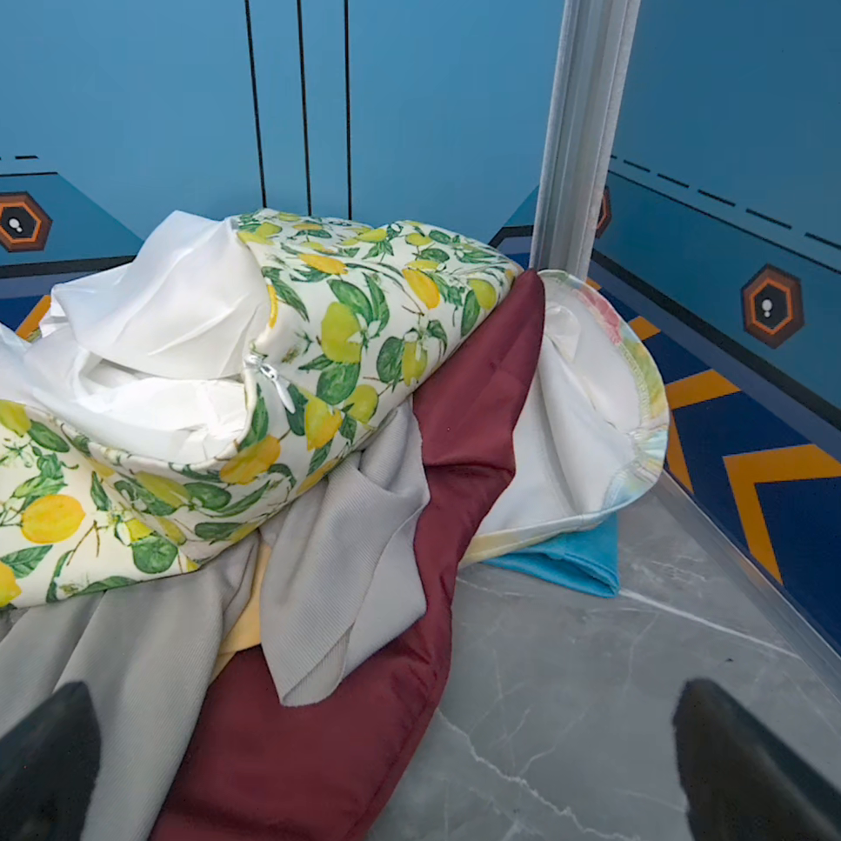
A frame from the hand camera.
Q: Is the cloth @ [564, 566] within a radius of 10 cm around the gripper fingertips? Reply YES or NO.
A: NO
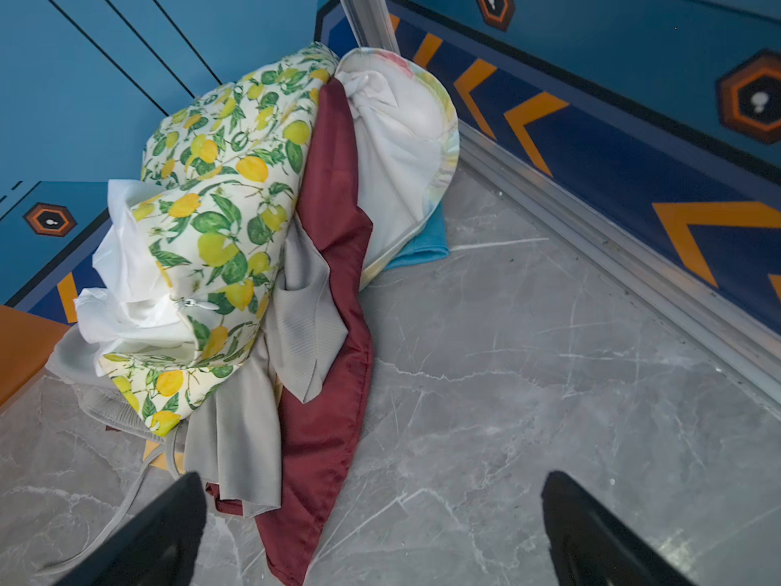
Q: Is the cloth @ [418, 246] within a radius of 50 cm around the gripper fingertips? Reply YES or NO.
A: YES
